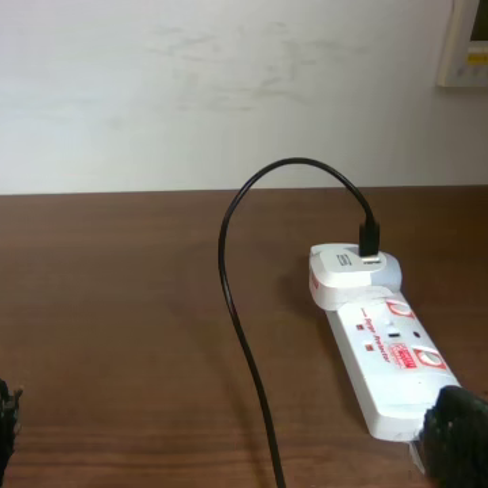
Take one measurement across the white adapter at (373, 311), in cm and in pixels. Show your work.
True size ~ 14.9 cm
Endpoints: (345, 244), (422, 426)
Size in pixels = sqrt((422 - 345)**2 + (426 - 244)**2) = 198 px
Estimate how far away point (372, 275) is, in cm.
34.4
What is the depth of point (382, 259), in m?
0.354
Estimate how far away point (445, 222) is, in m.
0.535
